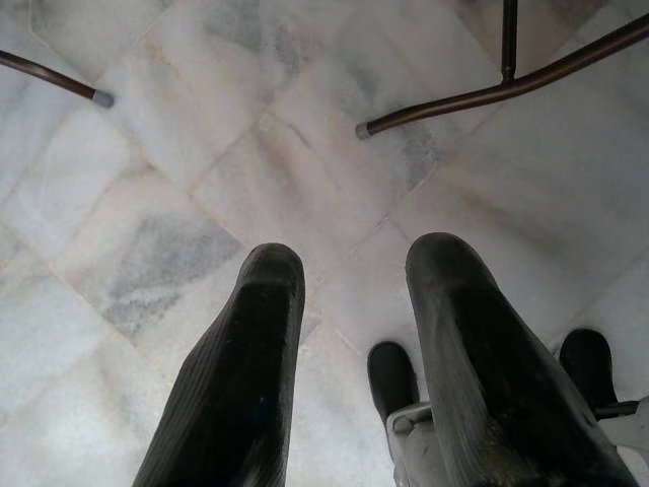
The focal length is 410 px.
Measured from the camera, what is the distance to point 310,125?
0.707 metres

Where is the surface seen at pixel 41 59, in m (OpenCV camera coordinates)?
(-0.542, -0.351, 0.762)

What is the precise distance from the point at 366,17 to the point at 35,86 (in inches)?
24.43

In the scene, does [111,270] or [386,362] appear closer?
[386,362]

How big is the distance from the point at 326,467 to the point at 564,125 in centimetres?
67.4

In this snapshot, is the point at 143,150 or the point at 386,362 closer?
the point at 386,362

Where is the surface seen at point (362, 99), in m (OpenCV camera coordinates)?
(0.055, -0.252, 0.705)

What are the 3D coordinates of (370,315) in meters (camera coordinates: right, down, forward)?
(0.065, 0.110, 0.667)

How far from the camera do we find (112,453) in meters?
0.679

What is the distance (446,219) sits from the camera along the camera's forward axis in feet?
2.215

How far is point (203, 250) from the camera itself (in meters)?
0.698

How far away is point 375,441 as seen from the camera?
646 millimetres

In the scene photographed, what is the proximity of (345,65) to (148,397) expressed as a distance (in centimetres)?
65.4

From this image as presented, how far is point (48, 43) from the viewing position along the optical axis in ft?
2.508

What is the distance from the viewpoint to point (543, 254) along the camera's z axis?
660 mm

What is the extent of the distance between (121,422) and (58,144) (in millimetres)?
503

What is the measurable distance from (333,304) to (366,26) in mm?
486

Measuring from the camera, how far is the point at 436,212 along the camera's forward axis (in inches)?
26.67

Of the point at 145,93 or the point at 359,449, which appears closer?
the point at 359,449

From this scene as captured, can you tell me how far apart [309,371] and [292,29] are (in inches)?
23.29

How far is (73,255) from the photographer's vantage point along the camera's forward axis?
0.715 meters
